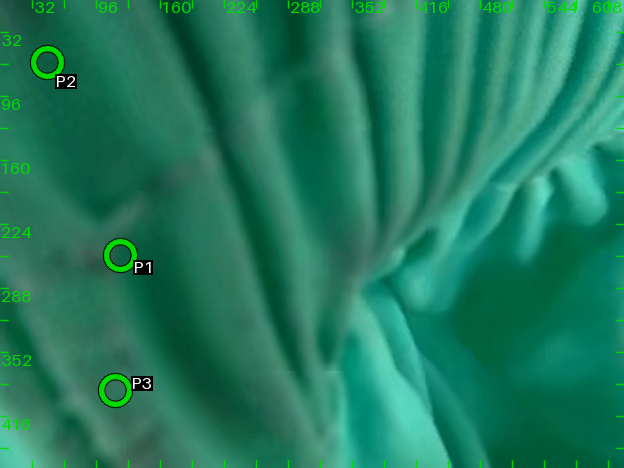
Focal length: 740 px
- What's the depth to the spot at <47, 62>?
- Approx. 0.084 m.
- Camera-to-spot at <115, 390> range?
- Approx. 0.091 m.
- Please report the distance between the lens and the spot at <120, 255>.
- Approx. 0.095 m.
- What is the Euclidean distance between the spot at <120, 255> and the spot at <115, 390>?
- Approx. 0.017 m.
